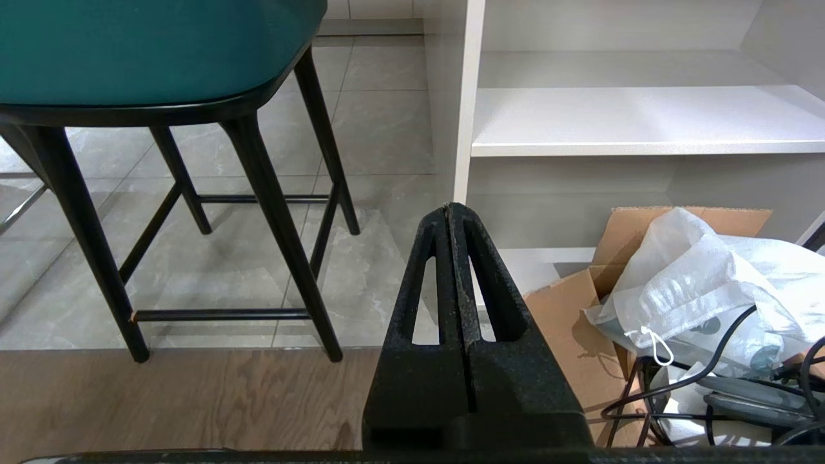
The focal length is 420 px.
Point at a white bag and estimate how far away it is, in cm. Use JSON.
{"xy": [700, 274], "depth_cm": 42.7}
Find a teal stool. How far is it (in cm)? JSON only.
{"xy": [156, 65], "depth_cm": 42.3}
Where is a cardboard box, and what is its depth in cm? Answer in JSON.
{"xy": [585, 352], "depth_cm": 62.3}
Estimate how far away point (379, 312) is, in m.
0.92
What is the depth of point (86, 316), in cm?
92.3
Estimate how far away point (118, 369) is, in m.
0.83
